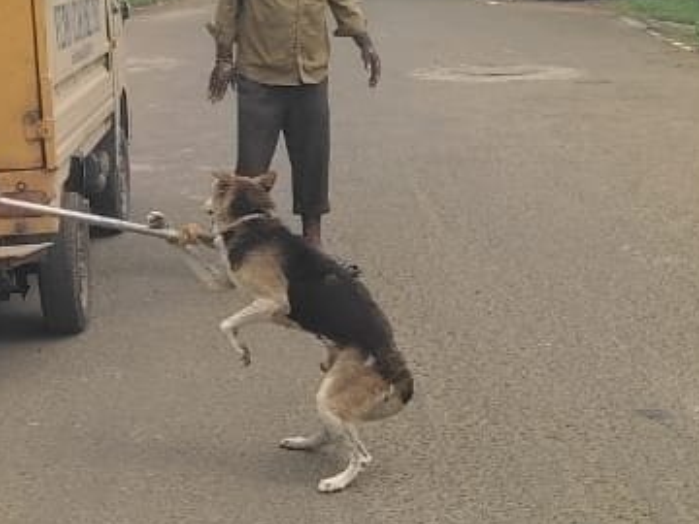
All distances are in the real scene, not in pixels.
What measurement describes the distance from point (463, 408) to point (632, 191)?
167 inches

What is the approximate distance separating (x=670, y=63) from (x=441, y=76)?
2.41m

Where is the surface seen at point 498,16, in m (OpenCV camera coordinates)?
(1.97, -3.28, 22.21)

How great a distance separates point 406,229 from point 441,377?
8.70ft

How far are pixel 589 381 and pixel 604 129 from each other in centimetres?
632

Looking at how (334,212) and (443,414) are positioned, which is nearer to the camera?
(443,414)

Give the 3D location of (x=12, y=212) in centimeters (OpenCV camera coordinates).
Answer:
(-111, -16, 535)

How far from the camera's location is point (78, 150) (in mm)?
6540

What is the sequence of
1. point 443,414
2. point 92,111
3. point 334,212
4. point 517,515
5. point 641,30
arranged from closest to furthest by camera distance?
1. point 517,515
2. point 443,414
3. point 92,111
4. point 334,212
5. point 641,30

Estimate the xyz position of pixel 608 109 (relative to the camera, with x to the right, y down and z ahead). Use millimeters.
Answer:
(2003, -1190, 13072)

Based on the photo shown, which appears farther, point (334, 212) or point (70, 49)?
point (334, 212)

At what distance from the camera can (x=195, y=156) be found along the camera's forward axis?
36.5 feet

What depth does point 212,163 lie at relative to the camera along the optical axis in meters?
10.8

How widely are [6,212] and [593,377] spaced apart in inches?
85.8

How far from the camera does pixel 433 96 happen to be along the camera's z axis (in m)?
14.0

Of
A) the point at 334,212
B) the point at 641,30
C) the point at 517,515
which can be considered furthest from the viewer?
the point at 641,30

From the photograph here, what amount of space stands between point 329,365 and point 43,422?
114cm

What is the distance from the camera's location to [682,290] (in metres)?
7.32

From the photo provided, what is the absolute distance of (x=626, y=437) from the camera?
5382 mm

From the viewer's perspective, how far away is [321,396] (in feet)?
16.1

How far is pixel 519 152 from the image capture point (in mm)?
11043

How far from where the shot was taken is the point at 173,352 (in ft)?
21.1
